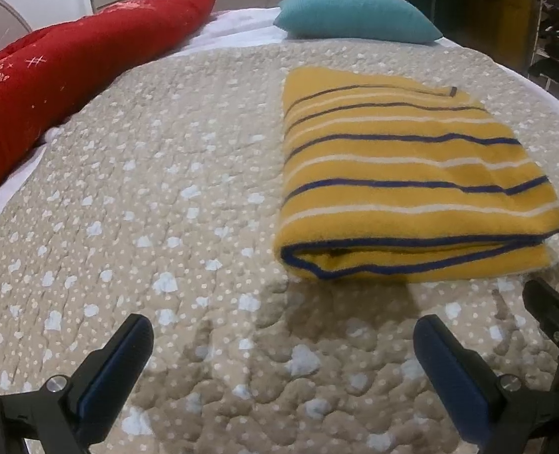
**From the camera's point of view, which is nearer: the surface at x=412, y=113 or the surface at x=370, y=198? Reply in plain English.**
Going with the surface at x=370, y=198.

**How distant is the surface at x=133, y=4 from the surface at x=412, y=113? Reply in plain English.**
Just about 848 mm.

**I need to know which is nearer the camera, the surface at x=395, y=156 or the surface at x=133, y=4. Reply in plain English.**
The surface at x=395, y=156 is the nearer one.

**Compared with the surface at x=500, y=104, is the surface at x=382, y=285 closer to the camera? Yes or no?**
yes

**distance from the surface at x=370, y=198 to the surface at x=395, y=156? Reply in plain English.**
~45 mm

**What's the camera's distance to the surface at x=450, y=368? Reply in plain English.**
About 77 mm.

